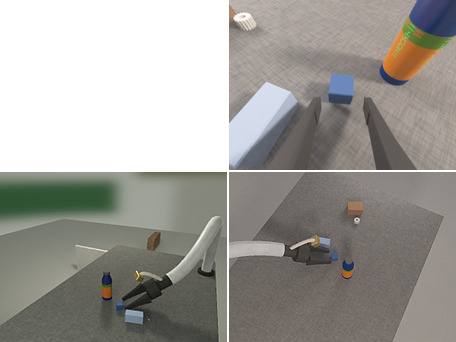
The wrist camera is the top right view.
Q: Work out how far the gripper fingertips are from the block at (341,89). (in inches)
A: 0.6 in
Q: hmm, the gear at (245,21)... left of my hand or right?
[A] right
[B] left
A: B
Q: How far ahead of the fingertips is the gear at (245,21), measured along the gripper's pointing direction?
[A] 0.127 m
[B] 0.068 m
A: A
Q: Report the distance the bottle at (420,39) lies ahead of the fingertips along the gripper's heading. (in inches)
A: 0.5 in
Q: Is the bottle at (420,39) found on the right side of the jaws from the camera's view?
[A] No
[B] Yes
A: B
